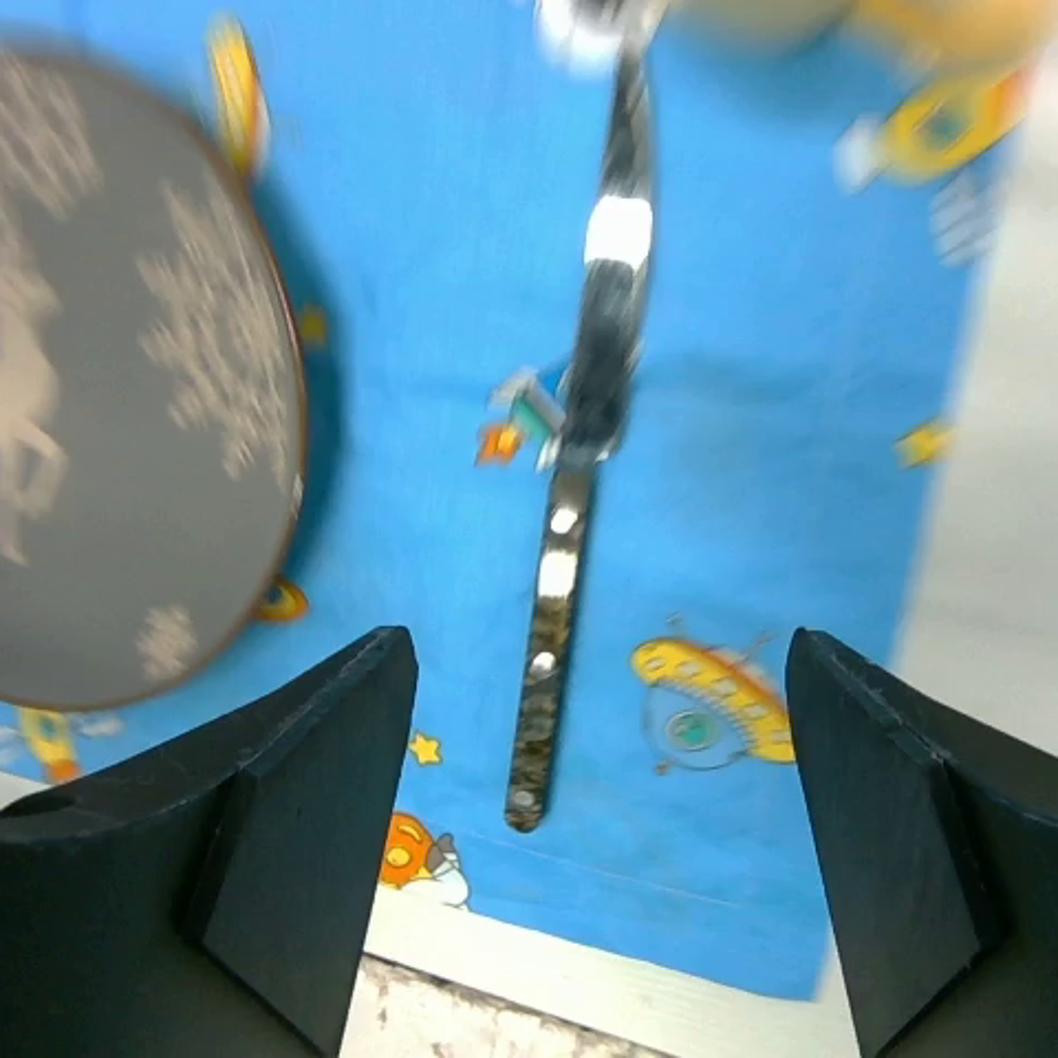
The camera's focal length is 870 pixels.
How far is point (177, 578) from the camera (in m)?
0.280
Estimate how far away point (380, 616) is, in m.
0.277
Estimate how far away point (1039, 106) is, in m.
0.210
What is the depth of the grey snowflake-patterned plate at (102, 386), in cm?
27.1
